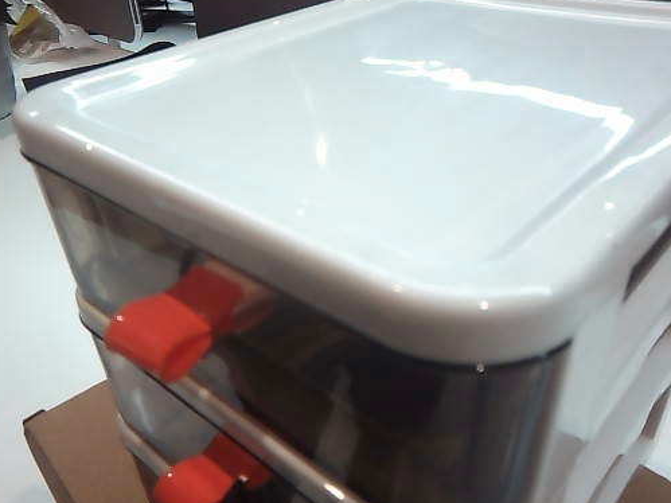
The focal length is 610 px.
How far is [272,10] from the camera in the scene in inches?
31.26

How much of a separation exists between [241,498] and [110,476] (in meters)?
0.169

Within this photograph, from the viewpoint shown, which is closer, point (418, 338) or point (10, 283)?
point (418, 338)

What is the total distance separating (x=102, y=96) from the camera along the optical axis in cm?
12.9

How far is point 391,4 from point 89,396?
0.681 ft

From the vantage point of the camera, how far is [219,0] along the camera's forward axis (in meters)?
0.863

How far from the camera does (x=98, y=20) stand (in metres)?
1.121

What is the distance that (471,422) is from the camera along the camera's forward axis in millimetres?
85

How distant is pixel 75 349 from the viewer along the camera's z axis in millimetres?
435

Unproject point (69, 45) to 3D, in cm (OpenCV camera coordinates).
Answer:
(-48.1, -37.3, 110.5)

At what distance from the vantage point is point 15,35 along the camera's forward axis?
1.095 m

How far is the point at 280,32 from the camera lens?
0.170m

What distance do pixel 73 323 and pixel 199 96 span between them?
380 mm

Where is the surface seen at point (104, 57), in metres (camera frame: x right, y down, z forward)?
(-0.402, -0.338, 1.064)

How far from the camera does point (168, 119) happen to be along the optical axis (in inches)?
4.76

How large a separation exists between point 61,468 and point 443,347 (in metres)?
0.216

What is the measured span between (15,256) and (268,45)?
1.550 ft

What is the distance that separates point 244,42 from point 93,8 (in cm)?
110.6

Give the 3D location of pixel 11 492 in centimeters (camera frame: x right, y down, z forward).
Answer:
(-18.1, 13.5, 33.4)
